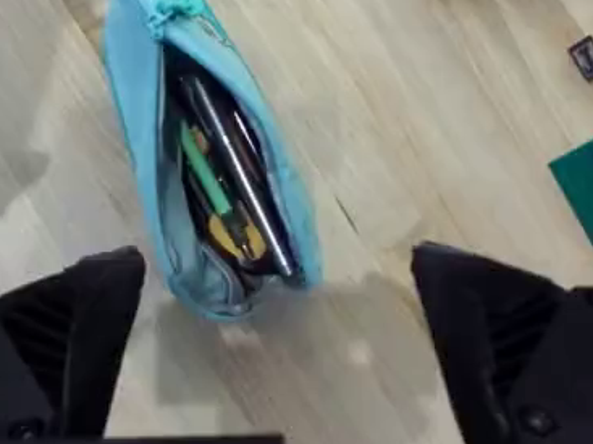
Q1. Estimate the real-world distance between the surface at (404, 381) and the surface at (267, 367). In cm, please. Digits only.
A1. 9.6

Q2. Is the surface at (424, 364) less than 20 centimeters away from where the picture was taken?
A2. no

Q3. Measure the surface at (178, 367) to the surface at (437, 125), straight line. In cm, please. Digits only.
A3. 25.1

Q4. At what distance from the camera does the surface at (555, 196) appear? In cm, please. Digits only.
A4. 43.8

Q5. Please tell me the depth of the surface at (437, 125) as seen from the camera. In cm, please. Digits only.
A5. 43.3

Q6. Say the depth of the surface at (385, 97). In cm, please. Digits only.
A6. 43.1

